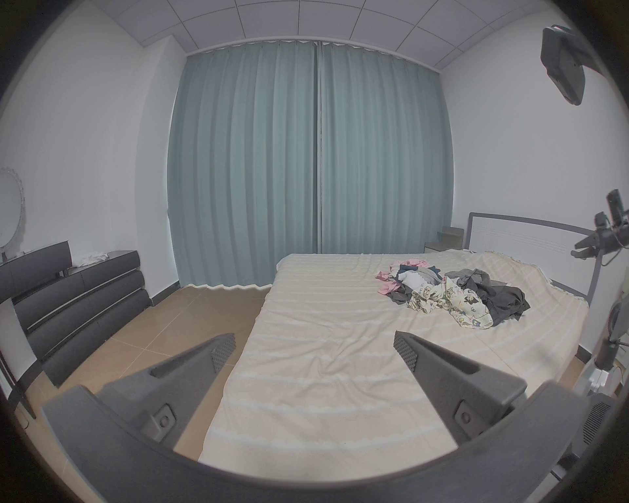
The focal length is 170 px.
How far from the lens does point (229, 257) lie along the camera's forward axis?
1.710 metres

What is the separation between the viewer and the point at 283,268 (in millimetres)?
1138

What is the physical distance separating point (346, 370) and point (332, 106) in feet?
6.748

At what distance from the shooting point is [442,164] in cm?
162.8

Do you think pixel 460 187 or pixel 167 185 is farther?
pixel 460 187

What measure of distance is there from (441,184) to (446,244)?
751 mm

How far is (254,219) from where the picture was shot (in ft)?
5.331

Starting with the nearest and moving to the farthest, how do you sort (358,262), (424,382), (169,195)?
(424,382), (358,262), (169,195)

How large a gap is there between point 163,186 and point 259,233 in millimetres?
1190

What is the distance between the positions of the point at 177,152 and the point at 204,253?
45.71 inches

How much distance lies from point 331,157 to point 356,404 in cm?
176.8

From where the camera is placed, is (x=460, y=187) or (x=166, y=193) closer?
(x=166, y=193)

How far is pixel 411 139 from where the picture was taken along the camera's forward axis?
153.5 centimetres

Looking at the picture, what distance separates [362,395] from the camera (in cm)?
28.1

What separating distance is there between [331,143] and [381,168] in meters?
0.580

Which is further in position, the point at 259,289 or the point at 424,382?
the point at 259,289

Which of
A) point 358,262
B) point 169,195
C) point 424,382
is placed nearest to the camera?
point 424,382

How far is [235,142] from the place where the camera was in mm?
1415

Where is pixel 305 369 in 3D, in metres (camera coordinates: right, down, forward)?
(-0.021, 0.291, 0.365)

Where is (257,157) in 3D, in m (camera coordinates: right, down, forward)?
(-0.547, -0.914, 1.476)

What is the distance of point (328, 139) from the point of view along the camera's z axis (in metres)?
1.485

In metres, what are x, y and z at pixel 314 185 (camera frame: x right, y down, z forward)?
(0.007, -0.643, 1.586)

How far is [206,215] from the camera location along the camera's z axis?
155.9 centimetres
